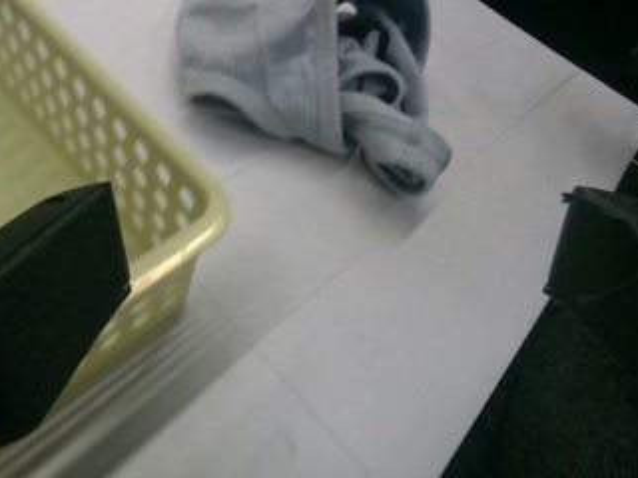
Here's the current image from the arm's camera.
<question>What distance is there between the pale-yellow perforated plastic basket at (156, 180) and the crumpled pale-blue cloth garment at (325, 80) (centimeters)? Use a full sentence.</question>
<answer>Taking depth into account, the pale-yellow perforated plastic basket at (156, 180) and the crumpled pale-blue cloth garment at (325, 80) are 14.4 cm apart.</answer>
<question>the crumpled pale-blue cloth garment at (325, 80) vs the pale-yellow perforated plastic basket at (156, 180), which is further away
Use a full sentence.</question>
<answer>Comparing how far the crumpled pale-blue cloth garment at (325, 80) and the pale-yellow perforated plastic basket at (156, 180) are from the camera, the farther is the crumpled pale-blue cloth garment.</answer>
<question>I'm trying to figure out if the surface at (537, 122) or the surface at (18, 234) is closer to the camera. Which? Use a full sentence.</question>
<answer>Checking the surface at (537, 122) against the surface at (18, 234), the one with less depth is the surface at (18, 234).</answer>
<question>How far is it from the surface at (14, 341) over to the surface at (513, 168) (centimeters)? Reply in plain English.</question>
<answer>Straight-line distance, the surface at (14, 341) to the surface at (513, 168): 39.3 cm.</answer>
